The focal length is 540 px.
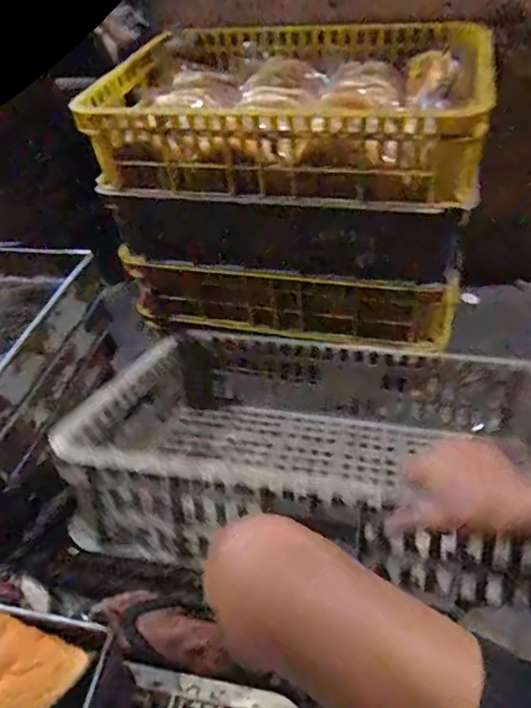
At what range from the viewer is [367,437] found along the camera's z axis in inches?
33.46

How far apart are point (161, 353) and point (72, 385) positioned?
0.464 ft

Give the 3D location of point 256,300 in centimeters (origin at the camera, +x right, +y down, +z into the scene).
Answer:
(-1.6, -9.4, 95.2)

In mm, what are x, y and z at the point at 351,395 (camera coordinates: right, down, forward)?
(143, 69, 900)

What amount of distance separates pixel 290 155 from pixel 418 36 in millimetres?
442

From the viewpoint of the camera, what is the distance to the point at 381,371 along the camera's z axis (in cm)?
87.3

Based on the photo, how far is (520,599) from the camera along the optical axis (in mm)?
527

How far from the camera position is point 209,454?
804 mm

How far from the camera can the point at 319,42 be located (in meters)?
1.017

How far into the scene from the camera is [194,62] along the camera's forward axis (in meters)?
1.064

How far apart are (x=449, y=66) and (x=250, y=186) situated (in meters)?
0.432

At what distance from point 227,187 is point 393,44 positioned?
0.459 meters

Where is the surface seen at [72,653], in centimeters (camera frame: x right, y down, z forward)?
(-18.4, 28.5, 51.3)

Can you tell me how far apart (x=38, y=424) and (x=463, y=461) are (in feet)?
1.863

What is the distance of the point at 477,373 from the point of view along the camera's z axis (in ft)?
2.729

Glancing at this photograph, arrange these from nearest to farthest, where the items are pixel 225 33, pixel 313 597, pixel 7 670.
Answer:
pixel 313 597
pixel 7 670
pixel 225 33

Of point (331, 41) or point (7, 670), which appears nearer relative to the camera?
point (7, 670)

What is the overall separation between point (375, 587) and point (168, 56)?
1.087m

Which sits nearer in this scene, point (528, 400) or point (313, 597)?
point (313, 597)

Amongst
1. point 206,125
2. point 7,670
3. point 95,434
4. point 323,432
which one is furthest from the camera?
point 323,432

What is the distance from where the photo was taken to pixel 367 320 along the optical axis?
3.048 feet

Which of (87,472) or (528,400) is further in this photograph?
(528,400)

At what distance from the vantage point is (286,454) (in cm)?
80.7
